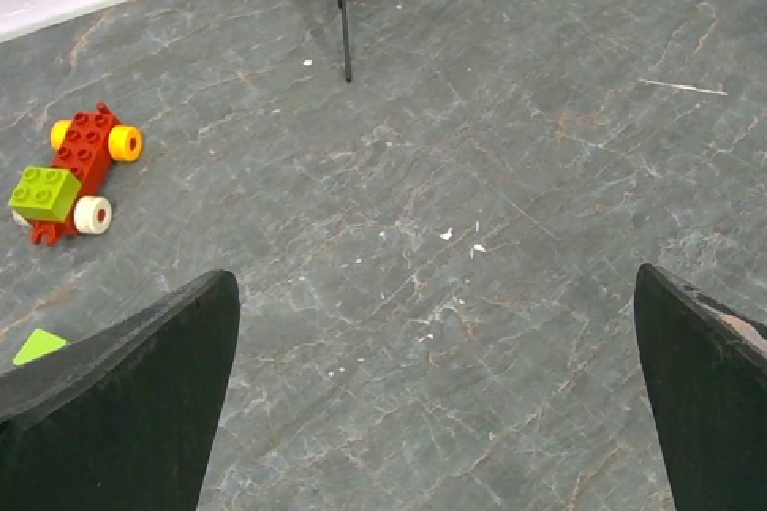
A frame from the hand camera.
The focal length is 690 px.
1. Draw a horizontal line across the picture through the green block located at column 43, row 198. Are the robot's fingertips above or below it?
below
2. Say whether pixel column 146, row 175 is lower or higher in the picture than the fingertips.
higher
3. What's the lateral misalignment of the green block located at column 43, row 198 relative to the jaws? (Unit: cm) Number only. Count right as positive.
-26.4
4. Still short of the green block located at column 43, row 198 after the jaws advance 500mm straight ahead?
nope
